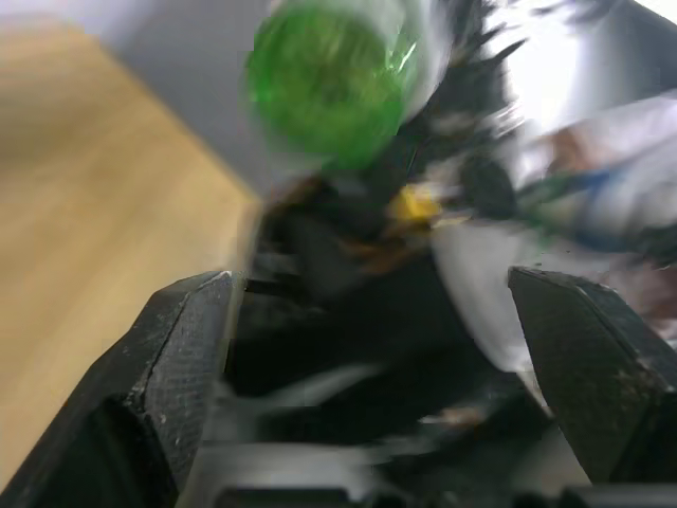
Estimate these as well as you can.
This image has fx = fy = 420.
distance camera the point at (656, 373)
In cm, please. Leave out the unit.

6.1

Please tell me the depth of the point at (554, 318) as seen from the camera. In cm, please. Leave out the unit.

8.4

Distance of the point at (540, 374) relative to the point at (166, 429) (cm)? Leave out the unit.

7.4

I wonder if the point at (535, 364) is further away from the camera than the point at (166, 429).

Yes.

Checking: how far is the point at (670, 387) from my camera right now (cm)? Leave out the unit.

5.8

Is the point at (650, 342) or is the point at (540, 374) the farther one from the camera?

point at (540, 374)

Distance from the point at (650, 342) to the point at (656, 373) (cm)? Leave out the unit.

0.8

